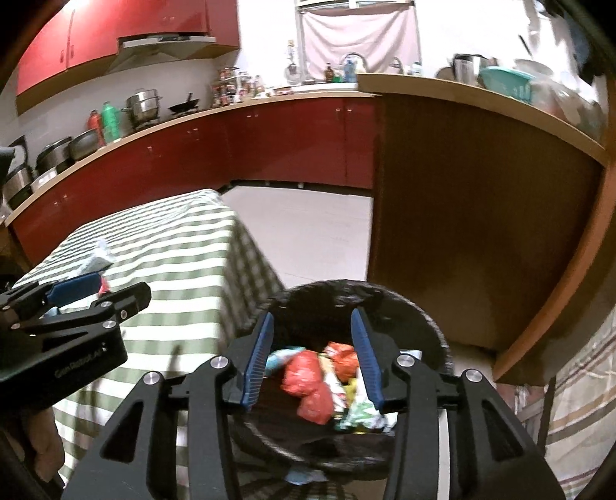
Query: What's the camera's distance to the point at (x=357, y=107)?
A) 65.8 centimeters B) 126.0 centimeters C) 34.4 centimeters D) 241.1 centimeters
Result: B)
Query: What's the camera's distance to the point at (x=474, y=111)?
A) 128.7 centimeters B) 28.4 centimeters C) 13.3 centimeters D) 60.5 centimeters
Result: B)
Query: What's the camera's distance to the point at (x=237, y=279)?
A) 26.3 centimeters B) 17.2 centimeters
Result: A)
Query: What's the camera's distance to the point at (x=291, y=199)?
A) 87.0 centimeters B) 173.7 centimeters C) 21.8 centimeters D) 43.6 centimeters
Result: B)
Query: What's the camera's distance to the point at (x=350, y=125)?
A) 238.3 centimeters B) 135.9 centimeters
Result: B)
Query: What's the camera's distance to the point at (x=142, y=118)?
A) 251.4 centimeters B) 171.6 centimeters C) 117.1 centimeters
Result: C)
